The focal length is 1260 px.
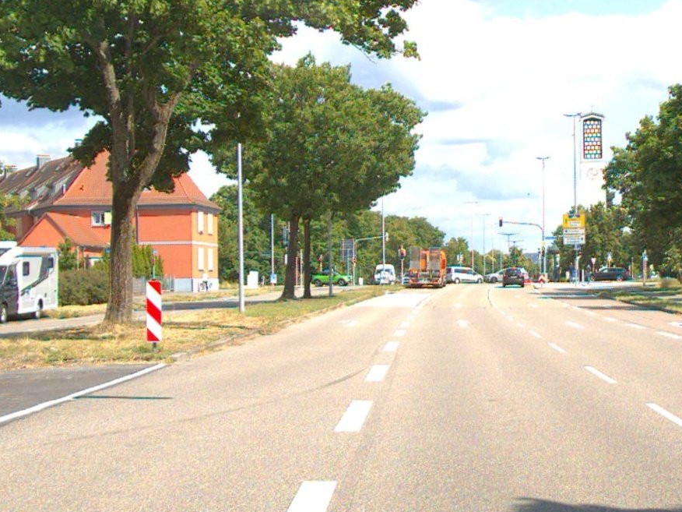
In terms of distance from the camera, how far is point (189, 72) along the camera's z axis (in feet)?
95.0

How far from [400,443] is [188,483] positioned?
7.92 ft

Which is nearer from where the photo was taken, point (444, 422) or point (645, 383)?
point (444, 422)

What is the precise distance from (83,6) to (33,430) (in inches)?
544

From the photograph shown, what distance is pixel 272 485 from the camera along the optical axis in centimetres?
901

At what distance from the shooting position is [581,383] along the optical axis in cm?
1739

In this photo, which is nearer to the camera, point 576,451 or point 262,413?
point 576,451

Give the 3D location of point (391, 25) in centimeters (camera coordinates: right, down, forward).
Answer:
(117, -500, 2875)

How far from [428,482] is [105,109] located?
22687 mm

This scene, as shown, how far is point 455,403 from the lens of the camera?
14576 millimetres

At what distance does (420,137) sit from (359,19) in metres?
37.1

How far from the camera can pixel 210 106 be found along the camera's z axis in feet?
105

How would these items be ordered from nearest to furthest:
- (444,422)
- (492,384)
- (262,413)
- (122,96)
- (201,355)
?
(444,422) < (262,413) < (492,384) < (201,355) < (122,96)

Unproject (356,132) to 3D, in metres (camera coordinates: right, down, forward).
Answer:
(0.74, -5.30, 57.23)

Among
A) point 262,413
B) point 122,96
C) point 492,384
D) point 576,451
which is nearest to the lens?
point 576,451

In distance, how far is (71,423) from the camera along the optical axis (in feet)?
41.7

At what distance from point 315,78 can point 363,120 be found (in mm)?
3141

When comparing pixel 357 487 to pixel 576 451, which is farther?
pixel 576 451

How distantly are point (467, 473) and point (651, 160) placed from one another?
2531 inches

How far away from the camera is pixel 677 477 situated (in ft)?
30.5

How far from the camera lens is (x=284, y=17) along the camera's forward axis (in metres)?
29.2

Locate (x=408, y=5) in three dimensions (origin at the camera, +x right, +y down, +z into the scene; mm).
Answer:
(1531, -5404, 28467)

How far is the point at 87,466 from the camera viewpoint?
10039mm
